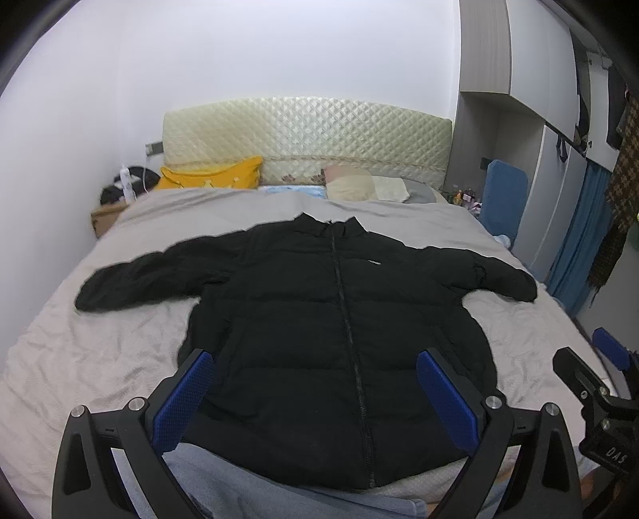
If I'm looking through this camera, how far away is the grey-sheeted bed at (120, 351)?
Approximately 37.2 cm.
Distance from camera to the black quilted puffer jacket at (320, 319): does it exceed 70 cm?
no
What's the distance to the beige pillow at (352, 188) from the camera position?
It's about 108.8 cm away.
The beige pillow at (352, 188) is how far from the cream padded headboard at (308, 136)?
About 41.6 cm apart.
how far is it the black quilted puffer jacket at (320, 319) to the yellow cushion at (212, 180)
About 103.4 cm, straight-line.
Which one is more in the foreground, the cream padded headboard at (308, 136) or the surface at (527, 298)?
the surface at (527, 298)
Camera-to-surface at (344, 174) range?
Looks like 116.9 cm.
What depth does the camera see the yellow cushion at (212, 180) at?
110.5 cm.
